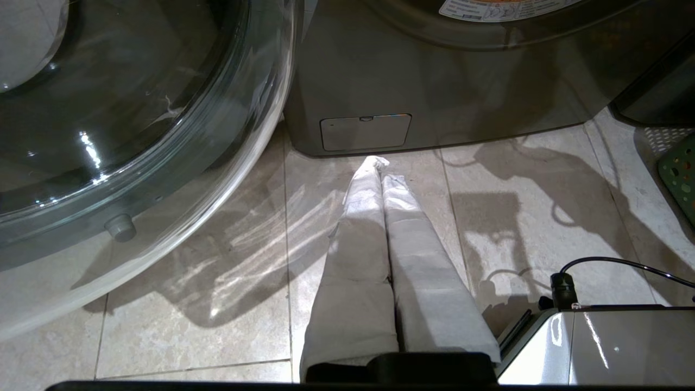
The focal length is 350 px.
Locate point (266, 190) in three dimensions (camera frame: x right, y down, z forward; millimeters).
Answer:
(-160, -13, 704)

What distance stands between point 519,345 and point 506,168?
0.43 m

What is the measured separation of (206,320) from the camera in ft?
2.00

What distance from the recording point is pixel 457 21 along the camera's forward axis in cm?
46.5

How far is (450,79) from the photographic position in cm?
53.2

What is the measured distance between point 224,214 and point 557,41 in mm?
623

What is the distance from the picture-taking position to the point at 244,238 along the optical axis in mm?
665

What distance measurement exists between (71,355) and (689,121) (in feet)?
4.16

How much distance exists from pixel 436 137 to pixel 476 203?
15.3cm

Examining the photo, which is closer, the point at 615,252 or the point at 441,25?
the point at 441,25

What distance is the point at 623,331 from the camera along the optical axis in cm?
37.4

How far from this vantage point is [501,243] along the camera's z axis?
657 mm

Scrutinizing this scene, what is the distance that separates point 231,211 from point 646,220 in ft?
2.64

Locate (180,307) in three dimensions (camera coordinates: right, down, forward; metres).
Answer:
(-0.293, 0.195, 0.618)

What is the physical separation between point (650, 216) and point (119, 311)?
3.303 feet

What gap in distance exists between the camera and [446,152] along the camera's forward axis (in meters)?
0.73

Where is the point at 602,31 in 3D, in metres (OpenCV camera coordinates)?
(0.358, -0.231, 0.487)

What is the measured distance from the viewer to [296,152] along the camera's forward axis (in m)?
0.74

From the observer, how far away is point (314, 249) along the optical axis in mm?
657

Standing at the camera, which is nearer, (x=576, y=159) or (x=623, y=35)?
(x=623, y=35)
